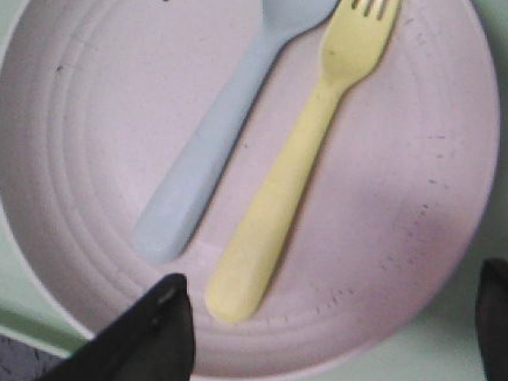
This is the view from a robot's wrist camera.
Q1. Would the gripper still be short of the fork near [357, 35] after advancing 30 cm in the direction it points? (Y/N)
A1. N

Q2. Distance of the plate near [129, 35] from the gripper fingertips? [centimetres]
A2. approx. 18.1 cm

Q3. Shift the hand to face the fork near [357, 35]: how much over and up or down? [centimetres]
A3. right: 0.8 cm, up: 3.3 cm

